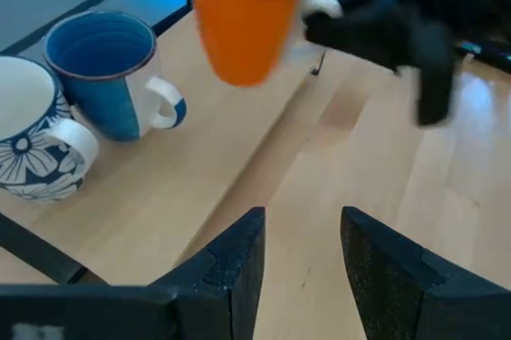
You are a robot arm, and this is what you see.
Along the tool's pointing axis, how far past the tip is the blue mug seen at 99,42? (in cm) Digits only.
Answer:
22.1
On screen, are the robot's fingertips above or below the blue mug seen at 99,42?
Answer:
below
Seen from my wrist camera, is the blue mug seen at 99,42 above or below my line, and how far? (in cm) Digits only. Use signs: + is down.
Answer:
-5.7
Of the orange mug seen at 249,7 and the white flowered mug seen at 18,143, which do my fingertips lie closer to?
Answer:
orange mug
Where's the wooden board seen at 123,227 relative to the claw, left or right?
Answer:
left
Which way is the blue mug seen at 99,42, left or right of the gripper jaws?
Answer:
left
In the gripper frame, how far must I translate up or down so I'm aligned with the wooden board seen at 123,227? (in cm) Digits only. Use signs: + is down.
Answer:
10.0
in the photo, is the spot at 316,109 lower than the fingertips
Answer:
no
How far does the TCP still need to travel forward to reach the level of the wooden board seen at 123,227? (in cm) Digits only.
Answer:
15.8
